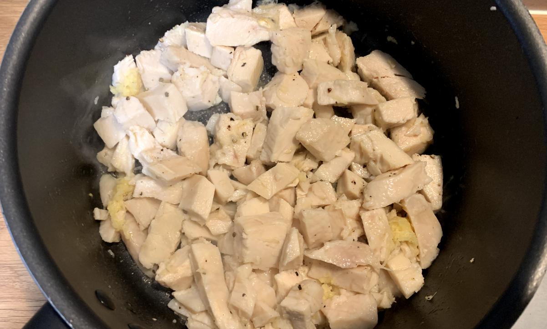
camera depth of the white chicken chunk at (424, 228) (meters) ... 0.279
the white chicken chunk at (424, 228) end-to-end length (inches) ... 1.5
